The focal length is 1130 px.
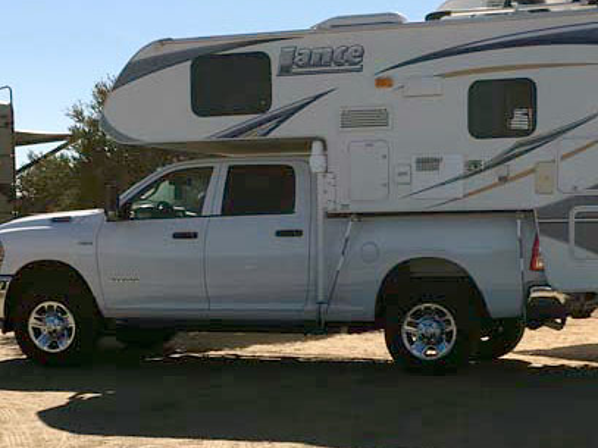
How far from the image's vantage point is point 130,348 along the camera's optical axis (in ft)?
38.8

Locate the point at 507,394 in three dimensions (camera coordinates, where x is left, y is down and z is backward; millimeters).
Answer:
(-1584, 1295, -8527)

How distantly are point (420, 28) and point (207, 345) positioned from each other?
458 centimetres

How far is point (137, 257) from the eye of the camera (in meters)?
10.1

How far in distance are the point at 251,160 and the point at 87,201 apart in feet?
47.6

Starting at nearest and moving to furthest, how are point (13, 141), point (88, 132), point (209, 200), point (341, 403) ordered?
point (341, 403), point (209, 200), point (13, 141), point (88, 132)

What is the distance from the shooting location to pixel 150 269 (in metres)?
10.1

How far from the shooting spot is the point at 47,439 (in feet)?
23.6

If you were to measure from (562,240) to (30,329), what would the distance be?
15.9 ft

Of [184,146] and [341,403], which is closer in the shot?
[341,403]

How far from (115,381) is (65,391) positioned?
598 mm

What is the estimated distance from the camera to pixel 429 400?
8.26 m

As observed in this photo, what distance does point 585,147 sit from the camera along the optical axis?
883 cm

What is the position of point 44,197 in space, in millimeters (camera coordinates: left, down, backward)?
(5642, -588, -25670)

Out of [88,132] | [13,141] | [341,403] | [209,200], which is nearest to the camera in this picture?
[341,403]

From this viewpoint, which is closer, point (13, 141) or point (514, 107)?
point (514, 107)

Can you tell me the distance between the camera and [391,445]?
6.85 meters

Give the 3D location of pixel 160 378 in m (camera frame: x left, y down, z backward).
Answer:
(1.18, 1.32, -9.83)

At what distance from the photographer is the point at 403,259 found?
9291 mm

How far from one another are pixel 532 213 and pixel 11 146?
870 cm

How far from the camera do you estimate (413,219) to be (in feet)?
30.8

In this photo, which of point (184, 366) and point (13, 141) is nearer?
point (184, 366)

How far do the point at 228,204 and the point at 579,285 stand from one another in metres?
3.09
